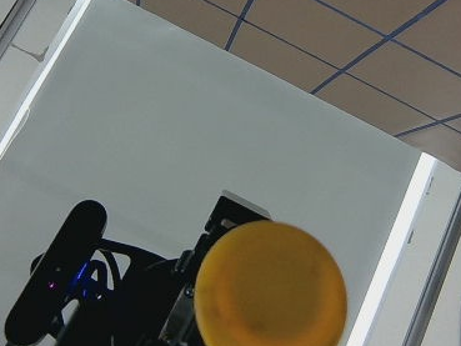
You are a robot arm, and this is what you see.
What advance is still needed to bring the fingertips level with the yellow cap located at (269, 282)?
0.047m ahead.
